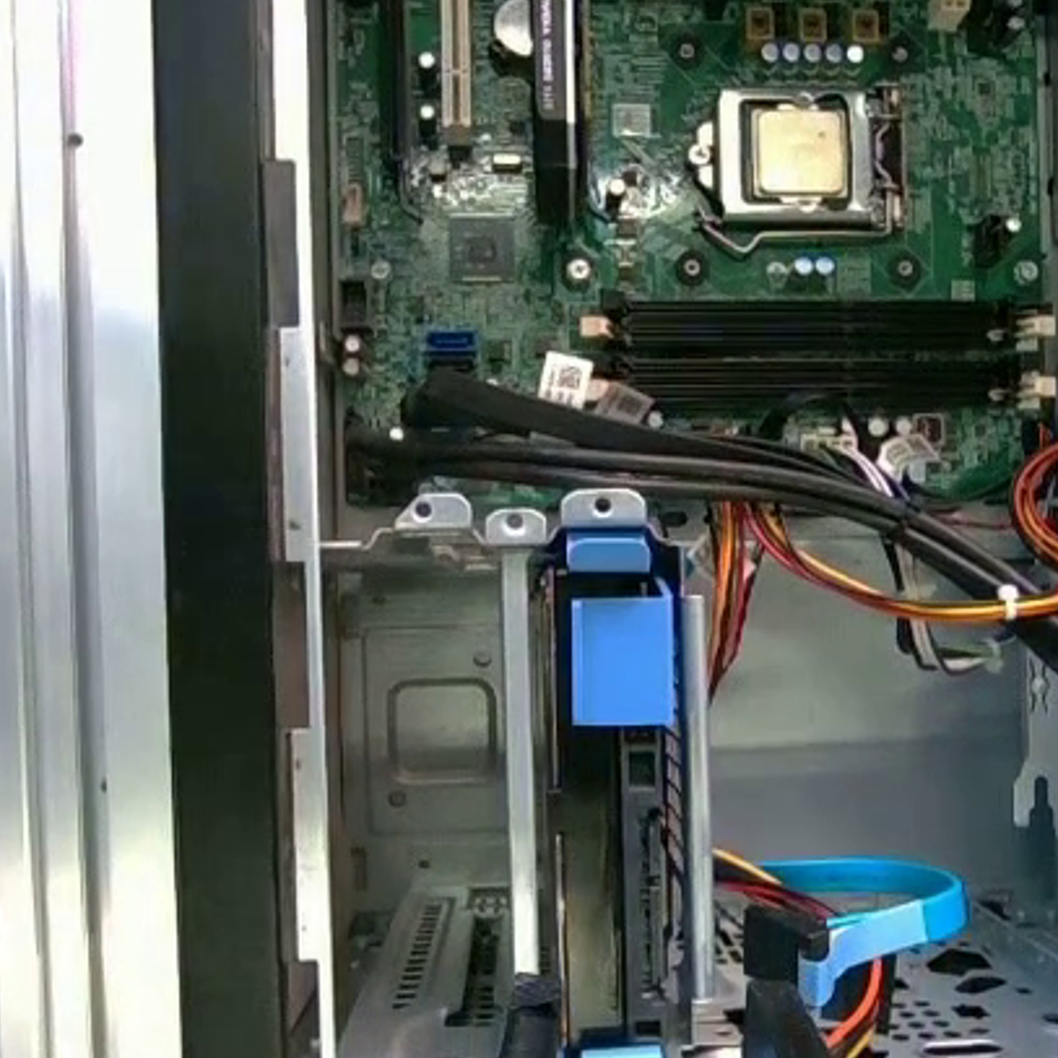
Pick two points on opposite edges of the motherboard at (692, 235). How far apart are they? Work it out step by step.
Physical span ~ 24.4 cm
Endpoints: (341, 235), (1041, 235)
Apparent span = 1041 - 341 = 700 px
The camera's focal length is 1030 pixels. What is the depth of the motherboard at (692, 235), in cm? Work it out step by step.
Distance from the camera = focal length * physical span / apparent span = 1030 * 24.4 / 700 = 35.9 cm
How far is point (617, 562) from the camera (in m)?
0.205
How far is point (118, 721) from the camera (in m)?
0.358
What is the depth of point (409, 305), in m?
0.345
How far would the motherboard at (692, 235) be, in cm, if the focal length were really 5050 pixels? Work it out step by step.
Distance from the camera = focal length * physical span / apparent span = 5050 * 24.4 / 700 = 176.0 cm
